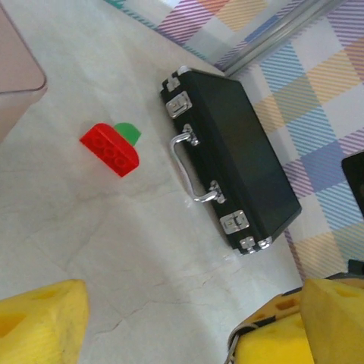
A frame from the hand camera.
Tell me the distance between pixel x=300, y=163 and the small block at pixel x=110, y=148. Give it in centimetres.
49.0 cm
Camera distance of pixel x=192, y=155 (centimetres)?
46.2 cm
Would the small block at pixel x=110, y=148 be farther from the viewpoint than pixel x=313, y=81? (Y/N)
N
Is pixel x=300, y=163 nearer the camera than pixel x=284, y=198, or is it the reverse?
pixel x=284, y=198
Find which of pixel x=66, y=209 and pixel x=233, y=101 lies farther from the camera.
pixel x=233, y=101
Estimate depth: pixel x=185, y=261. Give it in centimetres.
37.4 cm
